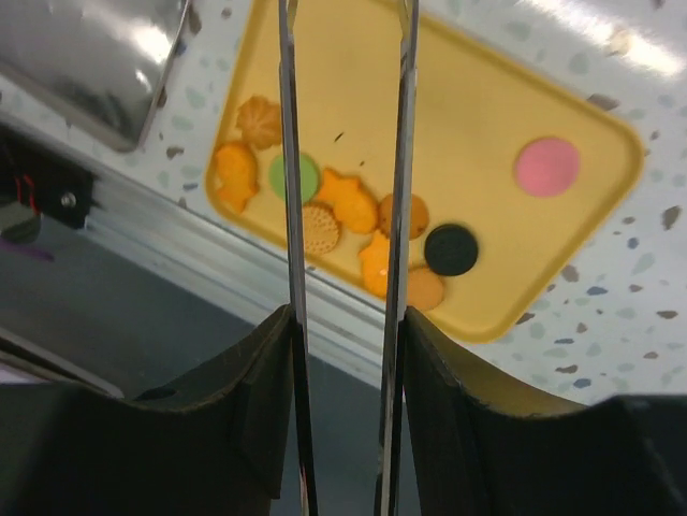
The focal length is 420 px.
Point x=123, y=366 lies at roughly 53.1 cm from the camera.
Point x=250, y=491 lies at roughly 7.9 cm from the camera.
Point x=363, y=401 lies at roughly 47.2 cm from the camera.
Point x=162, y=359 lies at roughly 50.9 cm from the camera.
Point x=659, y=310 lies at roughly 35.6 cm from the camera.
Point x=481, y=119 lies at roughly 31.4 cm from the camera.
